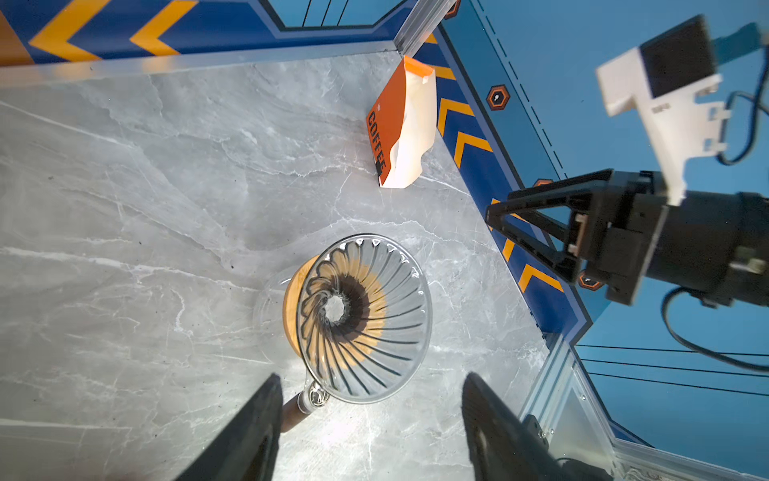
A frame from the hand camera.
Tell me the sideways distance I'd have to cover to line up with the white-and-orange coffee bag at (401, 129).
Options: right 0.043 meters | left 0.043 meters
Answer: right 0.043 meters
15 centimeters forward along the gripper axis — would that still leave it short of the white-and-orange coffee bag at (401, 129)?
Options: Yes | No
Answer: Yes
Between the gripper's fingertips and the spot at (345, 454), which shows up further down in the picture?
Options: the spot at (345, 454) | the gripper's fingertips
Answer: the spot at (345, 454)
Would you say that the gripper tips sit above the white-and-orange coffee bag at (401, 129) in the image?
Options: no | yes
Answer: no
